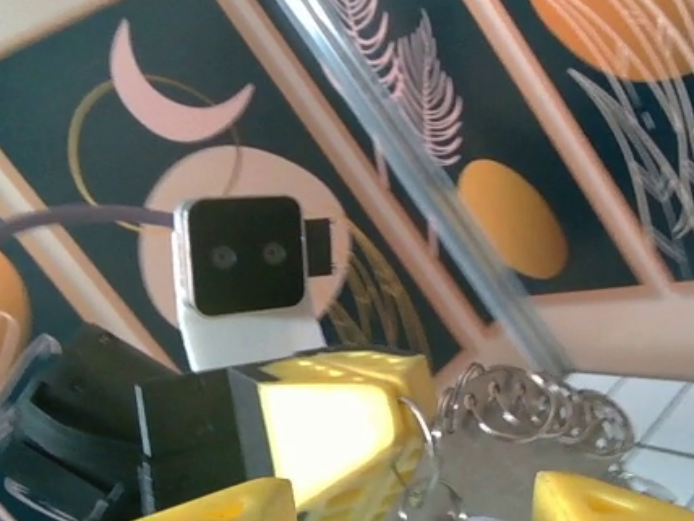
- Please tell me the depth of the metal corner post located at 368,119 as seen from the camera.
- That's 85.2 cm.
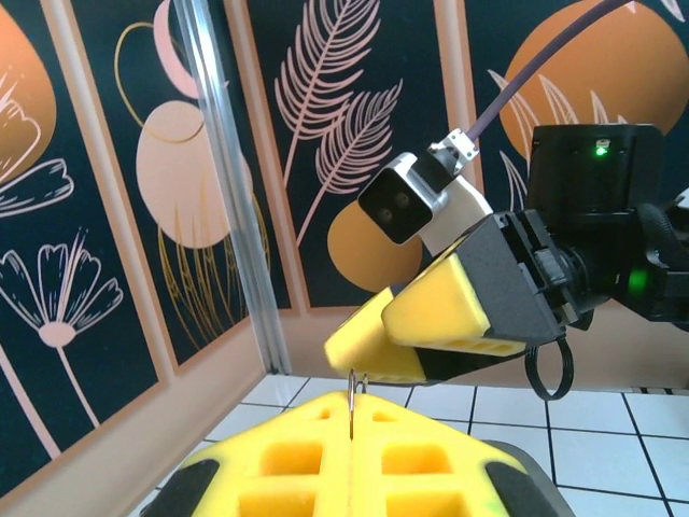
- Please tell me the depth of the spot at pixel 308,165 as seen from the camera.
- That's 76.9 cm.
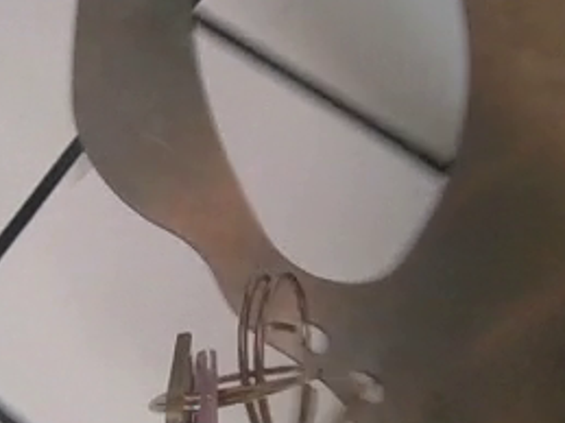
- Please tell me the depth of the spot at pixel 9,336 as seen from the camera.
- That's 18.5 cm.
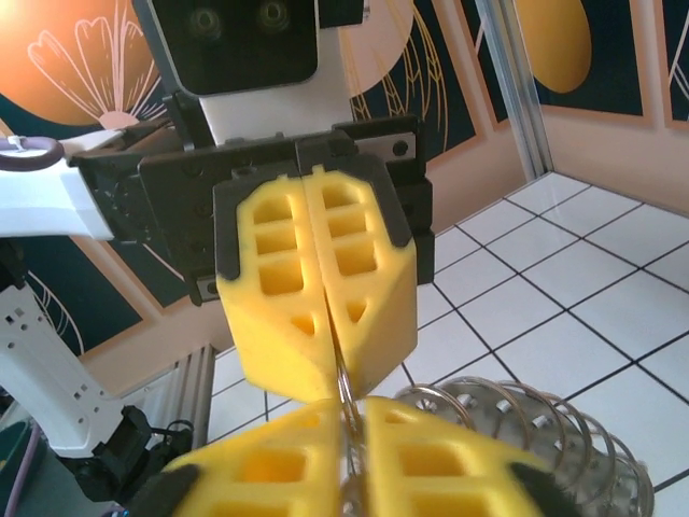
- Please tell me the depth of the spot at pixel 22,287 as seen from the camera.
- That's 39.4 cm.
